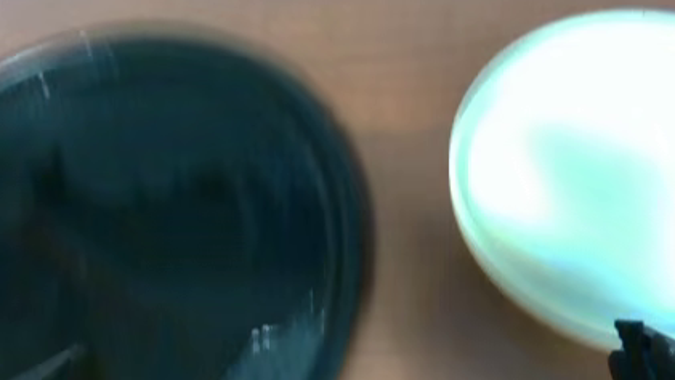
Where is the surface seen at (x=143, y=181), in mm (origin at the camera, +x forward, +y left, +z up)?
(338, 126, 5)

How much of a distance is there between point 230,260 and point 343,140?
0.103 metres

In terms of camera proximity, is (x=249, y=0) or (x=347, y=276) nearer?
(x=347, y=276)

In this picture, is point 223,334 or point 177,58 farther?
point 177,58

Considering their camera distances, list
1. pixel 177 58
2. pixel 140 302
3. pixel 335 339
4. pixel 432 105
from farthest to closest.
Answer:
pixel 177 58, pixel 432 105, pixel 140 302, pixel 335 339

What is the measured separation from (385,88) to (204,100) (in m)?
0.125

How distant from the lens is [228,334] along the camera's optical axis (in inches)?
10.98

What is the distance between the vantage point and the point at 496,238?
277 mm

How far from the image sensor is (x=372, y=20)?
37.9 centimetres

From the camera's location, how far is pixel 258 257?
29.8 cm

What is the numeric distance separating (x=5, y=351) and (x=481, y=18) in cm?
36.6

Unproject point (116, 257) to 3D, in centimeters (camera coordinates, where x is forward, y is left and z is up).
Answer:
(31.4, 13.3, -4.0)

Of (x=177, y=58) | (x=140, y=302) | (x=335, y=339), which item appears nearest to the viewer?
(x=335, y=339)

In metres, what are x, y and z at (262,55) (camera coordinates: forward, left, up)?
(0.380, 0.055, 0.098)

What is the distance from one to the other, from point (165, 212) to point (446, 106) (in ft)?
0.619

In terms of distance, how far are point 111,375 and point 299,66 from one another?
0.748ft

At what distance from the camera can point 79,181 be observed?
347mm

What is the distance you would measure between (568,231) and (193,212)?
0.216 metres

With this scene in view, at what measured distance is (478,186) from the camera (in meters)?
0.291

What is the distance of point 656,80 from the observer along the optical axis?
30.3 centimetres

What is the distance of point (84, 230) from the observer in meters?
0.328

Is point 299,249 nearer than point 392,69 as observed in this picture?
Yes

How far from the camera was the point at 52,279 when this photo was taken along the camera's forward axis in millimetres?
315
